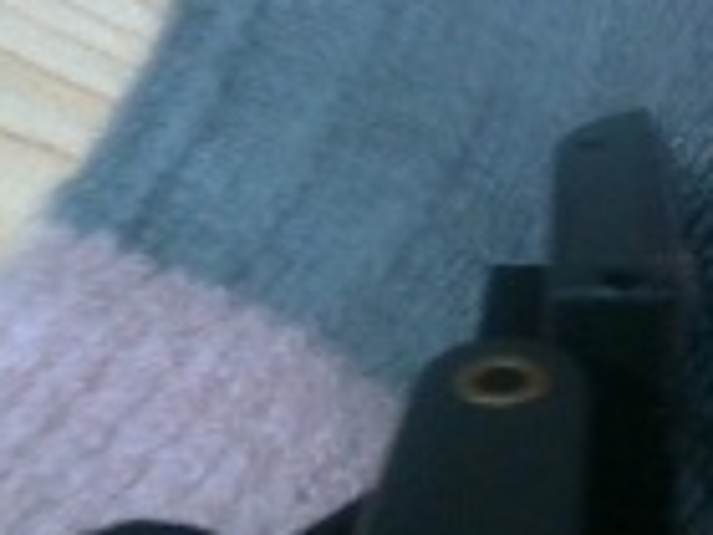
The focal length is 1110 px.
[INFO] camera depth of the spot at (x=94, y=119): 129 millimeters
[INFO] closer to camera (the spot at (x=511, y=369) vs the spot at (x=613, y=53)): the spot at (x=511, y=369)
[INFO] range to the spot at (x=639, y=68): 99 millimeters
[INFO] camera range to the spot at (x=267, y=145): 105 millimeters
